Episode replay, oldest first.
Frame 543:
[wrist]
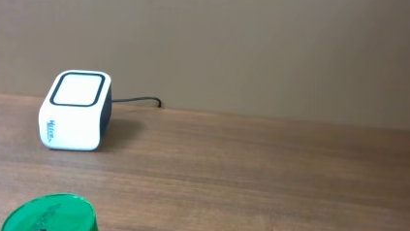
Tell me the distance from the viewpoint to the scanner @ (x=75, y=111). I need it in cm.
46 centimeters
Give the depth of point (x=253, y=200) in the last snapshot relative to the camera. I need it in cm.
39 centimeters
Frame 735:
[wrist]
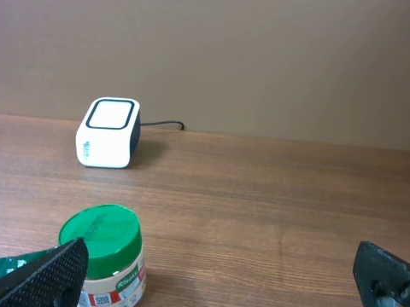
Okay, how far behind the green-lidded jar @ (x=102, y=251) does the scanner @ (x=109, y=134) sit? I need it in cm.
25 centimeters
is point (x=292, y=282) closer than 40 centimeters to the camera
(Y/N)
Y
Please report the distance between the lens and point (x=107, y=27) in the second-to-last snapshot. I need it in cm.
58 centimeters
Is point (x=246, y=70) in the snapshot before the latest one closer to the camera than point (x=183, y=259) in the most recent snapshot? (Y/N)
N
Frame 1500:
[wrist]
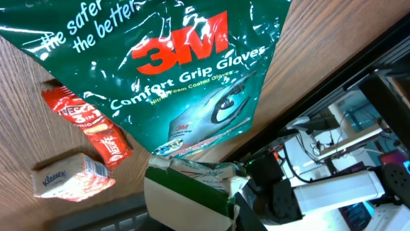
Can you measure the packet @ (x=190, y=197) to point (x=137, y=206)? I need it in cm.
49 centimeters
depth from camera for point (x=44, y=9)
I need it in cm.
9 centimeters
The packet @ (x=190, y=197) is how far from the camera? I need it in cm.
7 centimeters
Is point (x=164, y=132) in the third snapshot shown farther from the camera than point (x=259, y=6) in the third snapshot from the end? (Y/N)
N
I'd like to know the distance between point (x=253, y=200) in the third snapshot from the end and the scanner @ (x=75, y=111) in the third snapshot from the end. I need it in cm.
28 centimeters
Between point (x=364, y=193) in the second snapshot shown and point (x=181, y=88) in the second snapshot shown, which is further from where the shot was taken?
point (x=181, y=88) in the second snapshot shown
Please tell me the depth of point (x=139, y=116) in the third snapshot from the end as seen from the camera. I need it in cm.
59 centimeters
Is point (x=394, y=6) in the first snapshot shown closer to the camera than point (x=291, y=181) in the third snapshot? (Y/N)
N
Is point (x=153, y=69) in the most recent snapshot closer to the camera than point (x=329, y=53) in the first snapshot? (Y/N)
Y
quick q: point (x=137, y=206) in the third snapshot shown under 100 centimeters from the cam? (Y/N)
Y
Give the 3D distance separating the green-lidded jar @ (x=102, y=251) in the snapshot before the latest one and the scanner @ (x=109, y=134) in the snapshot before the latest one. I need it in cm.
28 centimeters
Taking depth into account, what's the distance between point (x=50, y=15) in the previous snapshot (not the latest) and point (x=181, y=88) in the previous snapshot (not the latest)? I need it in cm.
29 centimeters
